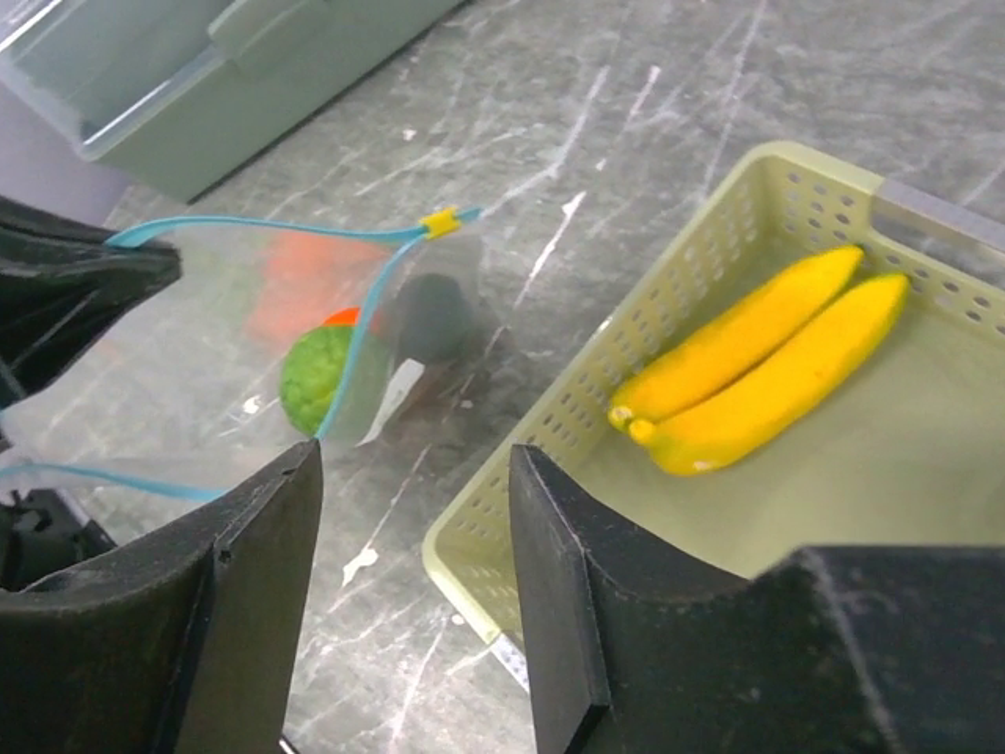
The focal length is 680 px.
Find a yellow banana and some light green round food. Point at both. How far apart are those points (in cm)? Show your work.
Yellow banana: at (710, 435), depth ≈ 36.7 cm
Light green round food: at (316, 357), depth ≈ 38.8 cm
Gap across the image ≈ 22.0 cm
Depth gap = 38.8 - 36.7 = 2.1 cm
Straight-line distance = √(gap across the image² + depth gap²) = √(22.0² + 2.1²) = 22.1 cm
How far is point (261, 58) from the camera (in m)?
0.564
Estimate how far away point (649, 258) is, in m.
0.455
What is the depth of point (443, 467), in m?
0.469
